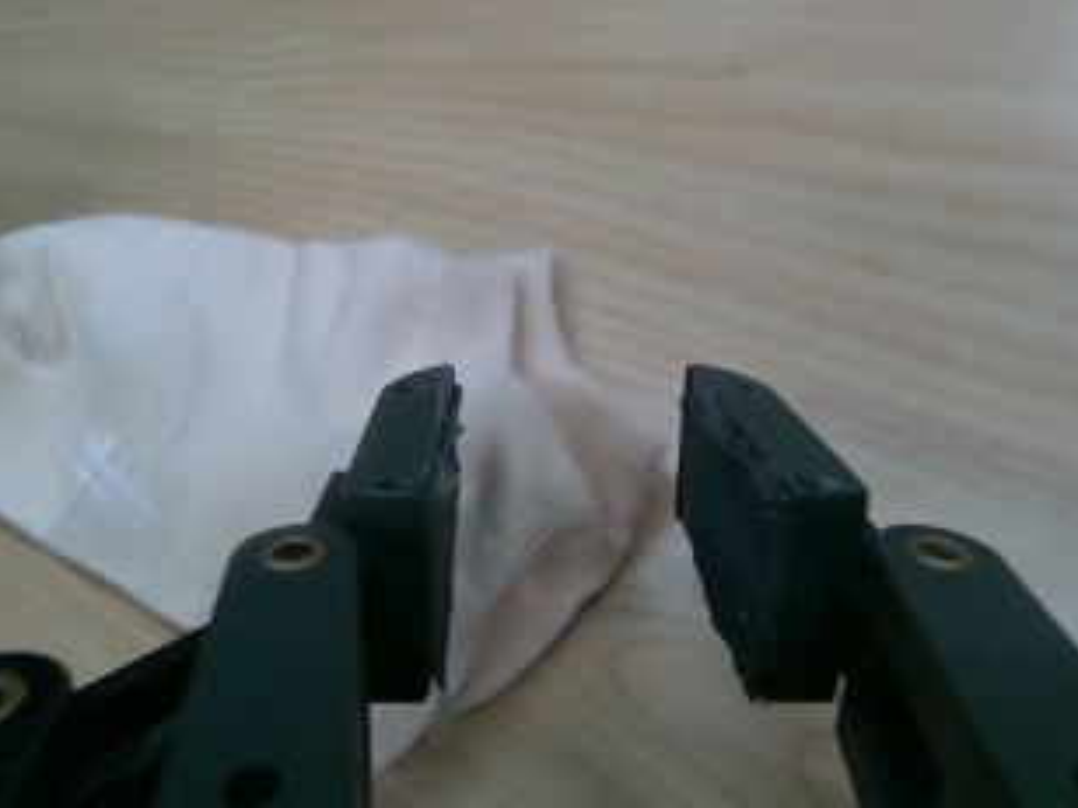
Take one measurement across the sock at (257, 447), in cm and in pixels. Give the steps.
Physical span ≈ 9.3 cm
Endpoints: (150, 609), (396, 238)
Span in pixels = √((396 − 150)² + (609 − 238)²) = 445 px
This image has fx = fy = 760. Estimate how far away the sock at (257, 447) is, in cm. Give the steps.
Distance from the camera = focal length × physical span ÷ span in pixels = 760 × 9.3 ÷ 445 = 15.9 cm
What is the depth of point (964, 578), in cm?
6.6
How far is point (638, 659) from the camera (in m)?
0.120
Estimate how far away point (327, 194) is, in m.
0.203
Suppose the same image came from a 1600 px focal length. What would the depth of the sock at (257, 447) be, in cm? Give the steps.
Distance from the camera = focal length × physical span ÷ span in pixels = 1600 × 9.3 ÷ 445 = 33.4 cm
